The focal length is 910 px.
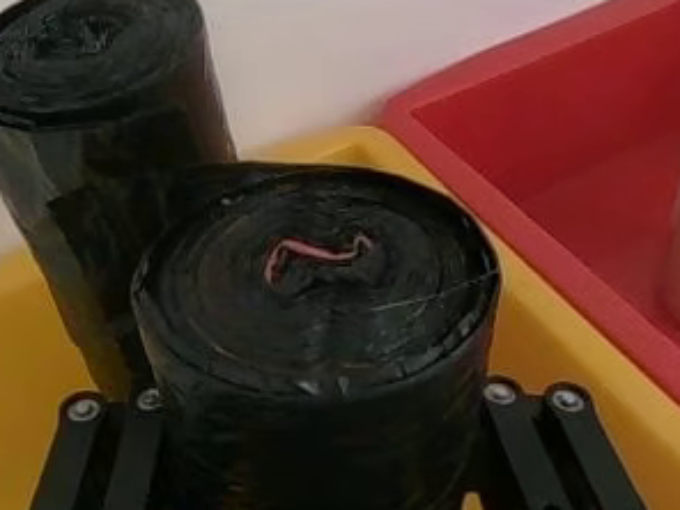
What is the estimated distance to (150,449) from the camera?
5.54 inches

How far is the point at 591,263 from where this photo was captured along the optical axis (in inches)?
13.38

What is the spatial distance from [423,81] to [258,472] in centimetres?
21.2

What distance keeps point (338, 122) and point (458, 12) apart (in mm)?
55

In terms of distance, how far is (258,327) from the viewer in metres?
0.124

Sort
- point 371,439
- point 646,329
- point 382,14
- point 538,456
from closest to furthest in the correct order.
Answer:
point 371,439
point 538,456
point 646,329
point 382,14

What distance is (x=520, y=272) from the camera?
0.804 feet

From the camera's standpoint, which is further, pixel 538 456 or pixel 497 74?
pixel 497 74

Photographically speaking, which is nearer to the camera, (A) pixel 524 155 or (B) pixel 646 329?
(B) pixel 646 329

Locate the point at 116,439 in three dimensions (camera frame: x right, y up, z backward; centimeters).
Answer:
(-3.7, -3.0, -14.6)

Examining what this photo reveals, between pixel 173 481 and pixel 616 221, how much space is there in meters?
0.256

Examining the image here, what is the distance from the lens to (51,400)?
27.5 cm

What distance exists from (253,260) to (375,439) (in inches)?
1.33

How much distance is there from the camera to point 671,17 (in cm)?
34.1

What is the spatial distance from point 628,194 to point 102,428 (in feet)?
0.895

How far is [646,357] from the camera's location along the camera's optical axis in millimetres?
222

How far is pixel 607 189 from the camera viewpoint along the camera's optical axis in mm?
367

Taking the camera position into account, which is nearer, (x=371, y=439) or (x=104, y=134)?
(x=371, y=439)

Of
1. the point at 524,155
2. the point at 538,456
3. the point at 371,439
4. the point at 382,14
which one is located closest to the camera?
the point at 371,439

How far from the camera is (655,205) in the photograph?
36.0cm

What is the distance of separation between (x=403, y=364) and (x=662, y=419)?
4.53 inches

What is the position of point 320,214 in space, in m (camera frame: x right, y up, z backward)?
(-0.003, 0.006, -0.142)

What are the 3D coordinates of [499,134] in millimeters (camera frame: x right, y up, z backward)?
(57, 44, -329)
